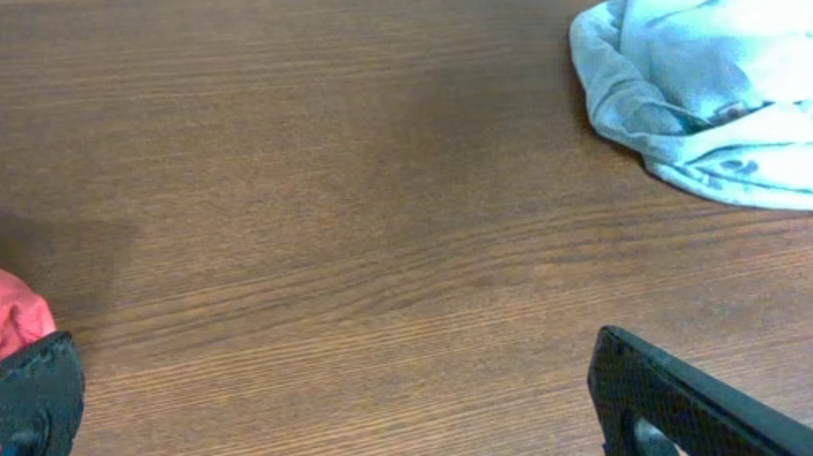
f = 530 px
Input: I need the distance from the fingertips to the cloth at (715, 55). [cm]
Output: 40.0 cm
